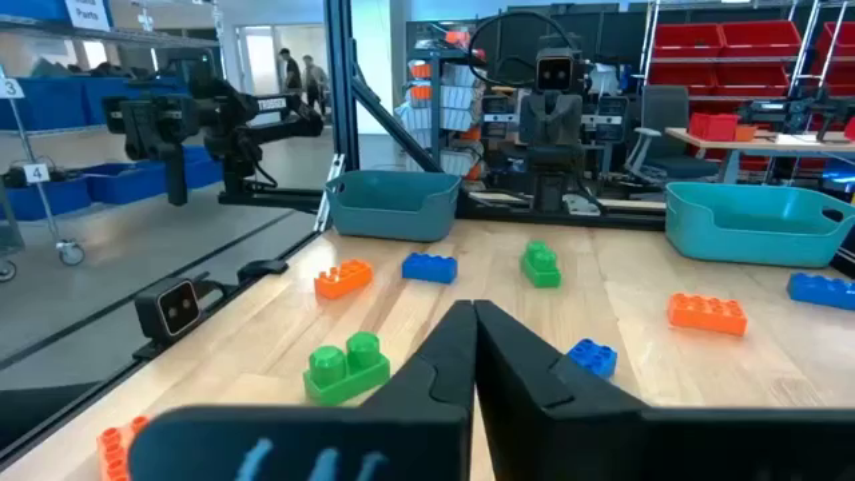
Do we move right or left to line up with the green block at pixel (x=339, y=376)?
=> Left.
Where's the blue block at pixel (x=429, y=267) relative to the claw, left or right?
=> Left.
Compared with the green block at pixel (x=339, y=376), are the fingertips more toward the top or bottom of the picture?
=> Top.
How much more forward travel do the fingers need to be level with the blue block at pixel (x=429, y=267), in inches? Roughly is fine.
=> About 15 in.
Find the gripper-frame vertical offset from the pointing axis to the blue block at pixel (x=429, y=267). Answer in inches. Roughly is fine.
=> 6 in down.
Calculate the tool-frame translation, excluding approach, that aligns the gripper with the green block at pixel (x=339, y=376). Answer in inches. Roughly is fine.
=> 3 in to the left and 6 in down.
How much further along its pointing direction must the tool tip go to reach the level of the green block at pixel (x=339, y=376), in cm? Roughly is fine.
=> About 17 cm.
